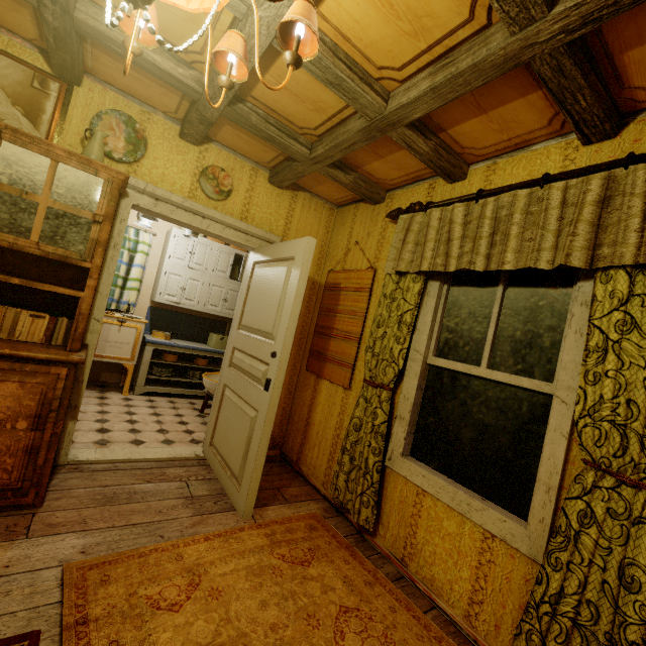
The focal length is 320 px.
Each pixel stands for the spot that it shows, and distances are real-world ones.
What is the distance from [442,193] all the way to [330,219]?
1445 mm

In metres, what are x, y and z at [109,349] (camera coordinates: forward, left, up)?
(4.31, 2.85, -0.36)

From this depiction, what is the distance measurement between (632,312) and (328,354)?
2.29 meters

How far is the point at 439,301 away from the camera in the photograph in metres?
2.43

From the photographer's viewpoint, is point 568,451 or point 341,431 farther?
point 341,431

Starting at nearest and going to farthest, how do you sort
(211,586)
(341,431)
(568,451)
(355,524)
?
(568,451)
(211,586)
(355,524)
(341,431)

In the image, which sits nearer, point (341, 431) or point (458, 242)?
point (458, 242)

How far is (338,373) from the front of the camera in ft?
10.1

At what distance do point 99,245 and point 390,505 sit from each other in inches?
107

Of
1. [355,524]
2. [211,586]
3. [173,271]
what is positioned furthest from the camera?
[173,271]

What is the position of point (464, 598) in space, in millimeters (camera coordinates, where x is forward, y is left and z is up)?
(1835, -806, -1563)

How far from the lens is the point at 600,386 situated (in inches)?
57.2

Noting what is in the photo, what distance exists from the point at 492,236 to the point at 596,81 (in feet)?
2.61

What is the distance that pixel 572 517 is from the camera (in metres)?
1.45

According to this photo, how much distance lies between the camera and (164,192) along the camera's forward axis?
8.75ft

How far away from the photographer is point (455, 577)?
1896 millimetres

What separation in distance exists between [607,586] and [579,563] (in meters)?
0.10

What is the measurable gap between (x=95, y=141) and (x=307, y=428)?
295cm

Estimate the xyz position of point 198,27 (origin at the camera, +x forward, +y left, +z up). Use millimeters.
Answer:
(1767, 682, 1615)

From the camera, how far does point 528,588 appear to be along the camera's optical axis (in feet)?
5.29

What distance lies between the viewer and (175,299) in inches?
190

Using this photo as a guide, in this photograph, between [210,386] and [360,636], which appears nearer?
[360,636]

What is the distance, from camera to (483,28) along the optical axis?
1428 mm
